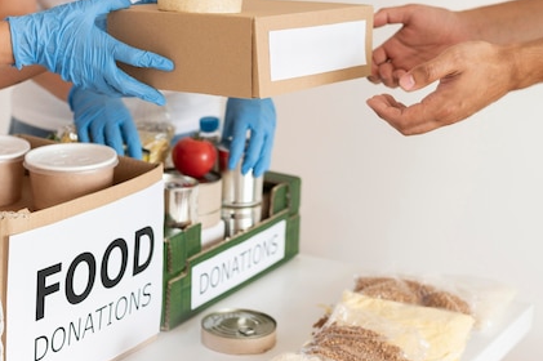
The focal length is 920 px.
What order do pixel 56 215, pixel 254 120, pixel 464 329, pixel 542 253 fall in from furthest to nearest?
pixel 542 253, pixel 254 120, pixel 464 329, pixel 56 215

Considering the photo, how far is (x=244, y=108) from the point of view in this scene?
1.80 meters

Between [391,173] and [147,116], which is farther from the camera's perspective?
[391,173]

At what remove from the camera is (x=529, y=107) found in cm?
251

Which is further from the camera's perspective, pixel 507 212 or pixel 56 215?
pixel 507 212

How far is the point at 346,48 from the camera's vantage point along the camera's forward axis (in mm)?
1435

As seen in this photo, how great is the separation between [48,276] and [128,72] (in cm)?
38

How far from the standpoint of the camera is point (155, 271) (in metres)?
1.40

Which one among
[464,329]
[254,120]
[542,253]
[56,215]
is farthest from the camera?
[542,253]

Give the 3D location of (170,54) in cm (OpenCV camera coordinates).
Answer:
(-15, -19, 135)

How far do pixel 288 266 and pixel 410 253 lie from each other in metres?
1.08

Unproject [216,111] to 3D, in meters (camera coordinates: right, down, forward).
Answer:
(-0.14, -0.17, 2.24)

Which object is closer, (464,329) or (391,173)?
(464,329)

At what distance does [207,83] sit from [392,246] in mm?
1610

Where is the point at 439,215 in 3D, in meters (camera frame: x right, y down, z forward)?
(0.50, 0.11, 2.72)

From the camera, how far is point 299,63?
1.35 metres

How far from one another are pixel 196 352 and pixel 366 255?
1516mm

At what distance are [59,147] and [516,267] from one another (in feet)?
5.27

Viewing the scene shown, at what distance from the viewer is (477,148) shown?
2613mm

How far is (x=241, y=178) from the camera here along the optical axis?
5.45 feet

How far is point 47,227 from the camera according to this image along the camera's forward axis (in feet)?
3.85

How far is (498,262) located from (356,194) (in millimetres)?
485

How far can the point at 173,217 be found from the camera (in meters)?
1.49
